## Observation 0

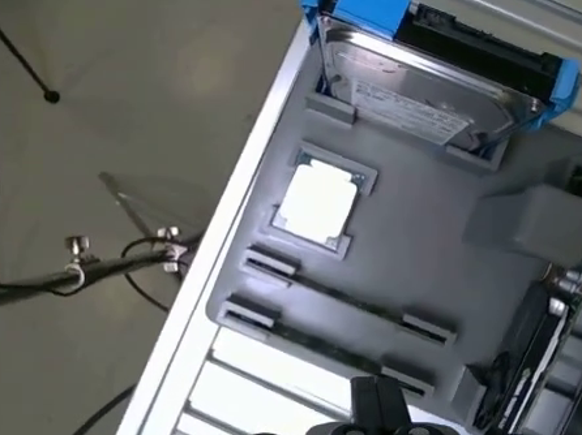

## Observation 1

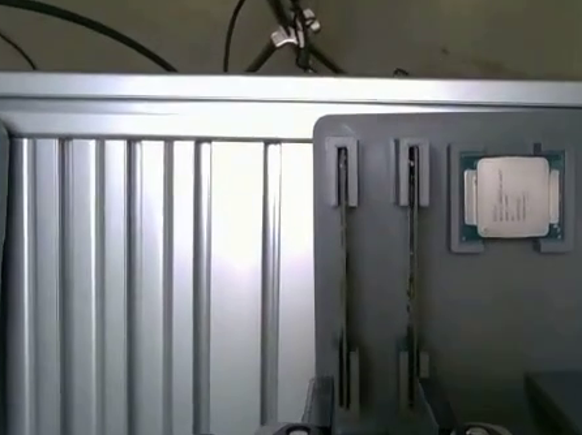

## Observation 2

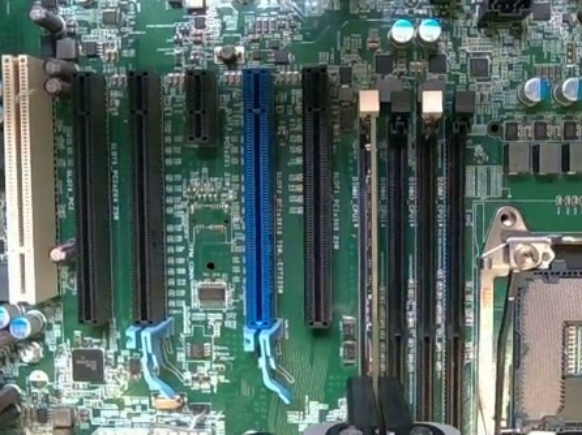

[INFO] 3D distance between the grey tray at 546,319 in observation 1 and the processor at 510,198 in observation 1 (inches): 2.9
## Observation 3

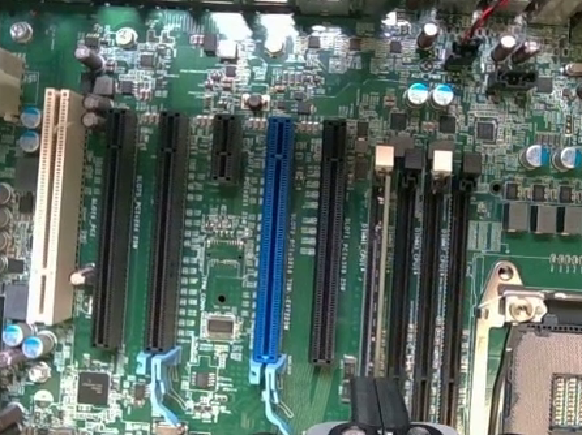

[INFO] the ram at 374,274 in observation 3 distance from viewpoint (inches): 7.6
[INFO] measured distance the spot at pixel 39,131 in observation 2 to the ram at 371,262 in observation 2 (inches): 4.9
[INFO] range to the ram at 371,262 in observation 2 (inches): 7.1
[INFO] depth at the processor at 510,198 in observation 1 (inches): 10.1
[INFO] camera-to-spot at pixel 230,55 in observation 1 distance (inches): 45.1
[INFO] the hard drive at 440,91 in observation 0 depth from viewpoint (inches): 8.5
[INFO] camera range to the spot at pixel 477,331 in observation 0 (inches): 13.2
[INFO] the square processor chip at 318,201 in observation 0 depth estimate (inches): 13.2
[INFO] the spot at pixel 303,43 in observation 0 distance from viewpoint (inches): 14.1
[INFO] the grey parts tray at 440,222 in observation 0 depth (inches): 13.4
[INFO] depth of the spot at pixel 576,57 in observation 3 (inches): 7.4
